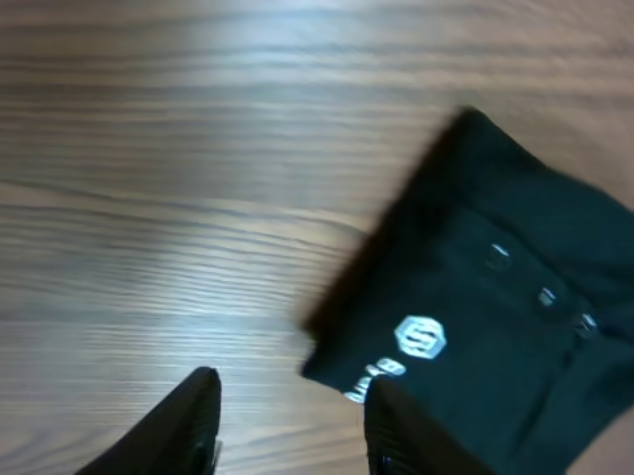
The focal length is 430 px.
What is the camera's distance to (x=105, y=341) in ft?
0.794

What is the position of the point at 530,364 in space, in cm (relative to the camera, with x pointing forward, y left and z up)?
(26.7, -13.0, -7.8)

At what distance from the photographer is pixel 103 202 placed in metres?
0.210

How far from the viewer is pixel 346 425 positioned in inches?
12.65

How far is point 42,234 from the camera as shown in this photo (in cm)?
20.9

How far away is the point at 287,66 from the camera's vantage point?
0.681 ft

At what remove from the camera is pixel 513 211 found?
228 mm

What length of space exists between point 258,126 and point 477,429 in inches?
8.88

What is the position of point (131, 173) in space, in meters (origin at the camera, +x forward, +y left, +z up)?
(0.208, 0.092, 0.032)

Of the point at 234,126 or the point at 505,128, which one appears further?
the point at 505,128

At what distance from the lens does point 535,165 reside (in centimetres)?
24.1

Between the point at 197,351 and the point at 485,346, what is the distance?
0.555 feet

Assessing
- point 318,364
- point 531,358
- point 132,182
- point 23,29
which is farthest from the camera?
point 531,358

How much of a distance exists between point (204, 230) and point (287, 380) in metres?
0.123

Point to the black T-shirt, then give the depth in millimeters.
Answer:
[519,304], 243 millimeters

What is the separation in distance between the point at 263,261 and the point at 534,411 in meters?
0.204

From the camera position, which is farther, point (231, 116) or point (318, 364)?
point (318, 364)

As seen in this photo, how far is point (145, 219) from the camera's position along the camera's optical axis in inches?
8.64
